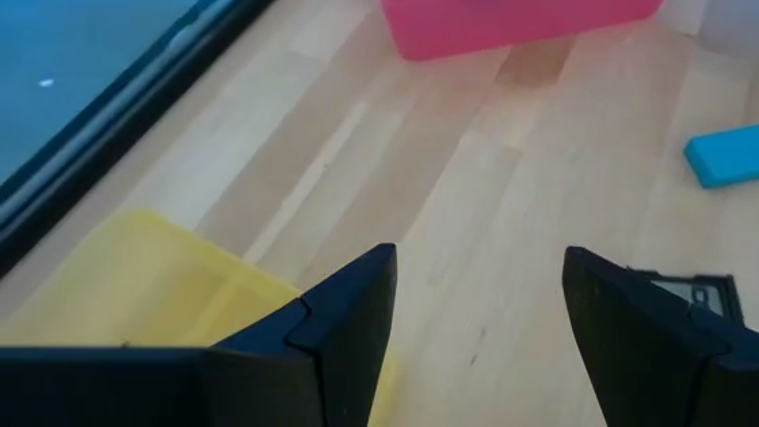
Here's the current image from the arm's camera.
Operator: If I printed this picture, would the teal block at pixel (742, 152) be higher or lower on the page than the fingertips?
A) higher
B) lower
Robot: A)
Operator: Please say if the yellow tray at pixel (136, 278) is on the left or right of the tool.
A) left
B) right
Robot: A)
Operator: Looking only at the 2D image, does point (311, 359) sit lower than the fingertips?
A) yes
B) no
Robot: A)
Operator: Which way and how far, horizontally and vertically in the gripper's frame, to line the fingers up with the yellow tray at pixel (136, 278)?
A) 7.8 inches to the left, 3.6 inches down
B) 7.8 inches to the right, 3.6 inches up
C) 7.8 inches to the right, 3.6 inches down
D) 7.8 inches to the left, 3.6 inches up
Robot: A)
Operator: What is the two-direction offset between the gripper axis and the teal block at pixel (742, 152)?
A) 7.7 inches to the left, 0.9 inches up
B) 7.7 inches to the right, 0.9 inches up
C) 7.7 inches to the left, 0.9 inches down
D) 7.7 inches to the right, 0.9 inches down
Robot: D)
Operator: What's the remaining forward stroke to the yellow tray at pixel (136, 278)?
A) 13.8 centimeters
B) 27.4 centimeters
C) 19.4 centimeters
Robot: A)
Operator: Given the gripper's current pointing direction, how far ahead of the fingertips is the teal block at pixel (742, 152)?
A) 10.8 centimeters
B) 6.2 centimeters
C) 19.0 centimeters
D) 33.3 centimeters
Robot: C)
